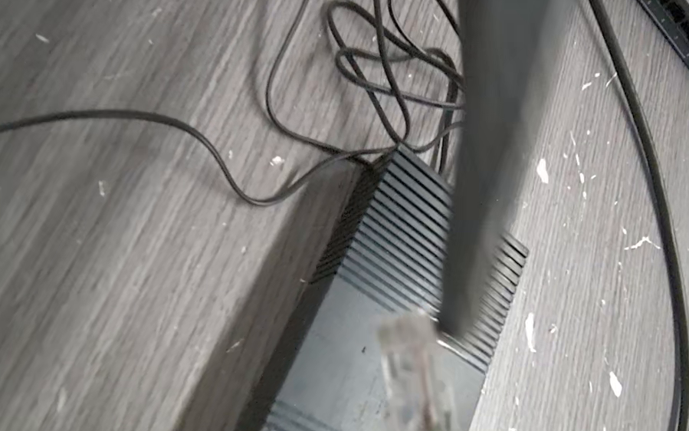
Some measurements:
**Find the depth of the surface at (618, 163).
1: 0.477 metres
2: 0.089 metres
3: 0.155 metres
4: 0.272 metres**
4: 0.272 metres

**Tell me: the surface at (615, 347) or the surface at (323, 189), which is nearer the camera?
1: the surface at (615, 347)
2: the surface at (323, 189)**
2: the surface at (323, 189)

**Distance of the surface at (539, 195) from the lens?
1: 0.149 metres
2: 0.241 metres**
2: 0.241 metres

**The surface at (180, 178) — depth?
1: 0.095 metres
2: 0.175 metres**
2: 0.175 metres

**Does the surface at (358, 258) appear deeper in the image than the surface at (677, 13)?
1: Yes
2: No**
2: No

